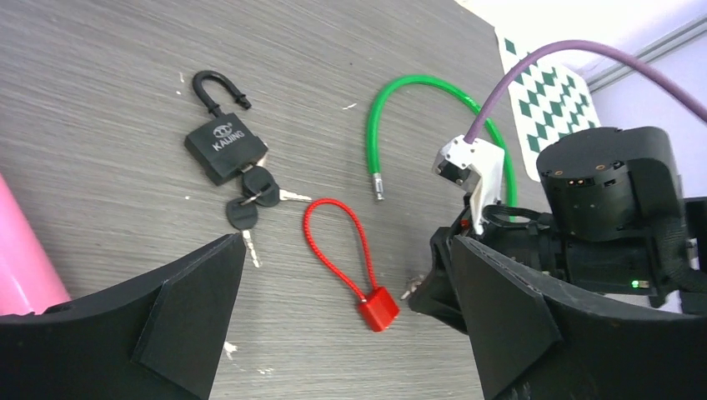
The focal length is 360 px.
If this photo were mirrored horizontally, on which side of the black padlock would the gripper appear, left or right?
Left

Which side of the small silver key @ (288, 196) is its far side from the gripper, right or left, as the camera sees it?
Left

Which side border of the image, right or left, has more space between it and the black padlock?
Right

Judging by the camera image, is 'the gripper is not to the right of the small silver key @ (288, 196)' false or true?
False

